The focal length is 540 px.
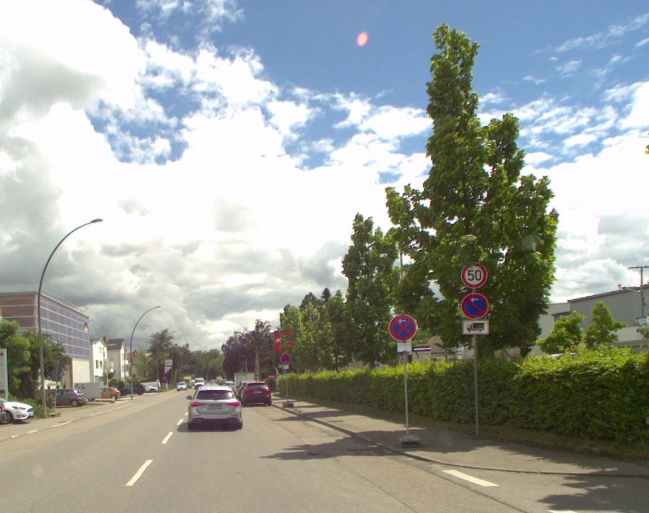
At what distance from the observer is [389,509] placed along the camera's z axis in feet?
20.3

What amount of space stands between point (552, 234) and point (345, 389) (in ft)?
48.0

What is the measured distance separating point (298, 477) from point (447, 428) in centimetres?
758

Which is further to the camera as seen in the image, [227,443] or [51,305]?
[51,305]

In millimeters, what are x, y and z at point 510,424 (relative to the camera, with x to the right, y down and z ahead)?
(4150, 3816, 13098)

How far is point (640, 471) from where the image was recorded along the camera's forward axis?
851cm

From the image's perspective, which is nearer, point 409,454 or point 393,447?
point 409,454

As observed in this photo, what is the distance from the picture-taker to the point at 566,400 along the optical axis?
36.3 feet

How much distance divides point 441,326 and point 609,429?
16.4ft

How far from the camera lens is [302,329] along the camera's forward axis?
144 ft

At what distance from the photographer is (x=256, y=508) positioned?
6.06 meters

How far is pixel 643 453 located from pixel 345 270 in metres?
16.6

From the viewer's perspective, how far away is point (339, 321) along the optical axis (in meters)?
24.5

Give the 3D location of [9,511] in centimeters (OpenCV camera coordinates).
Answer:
(-376, 295, 554)

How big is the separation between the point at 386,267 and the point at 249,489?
18.7 meters

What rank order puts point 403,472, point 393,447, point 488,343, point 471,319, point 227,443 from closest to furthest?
1. point 403,472
2. point 393,447
3. point 227,443
4. point 471,319
5. point 488,343

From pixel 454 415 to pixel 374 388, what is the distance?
6702mm

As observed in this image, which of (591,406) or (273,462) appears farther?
(591,406)

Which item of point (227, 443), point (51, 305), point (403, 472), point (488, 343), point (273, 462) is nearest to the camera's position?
point (403, 472)

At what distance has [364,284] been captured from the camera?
79.5 feet

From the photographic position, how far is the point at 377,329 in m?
25.4

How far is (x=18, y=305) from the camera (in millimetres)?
57822

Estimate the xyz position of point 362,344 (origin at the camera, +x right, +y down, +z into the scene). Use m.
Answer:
(1.55, 3.73, 24.11)
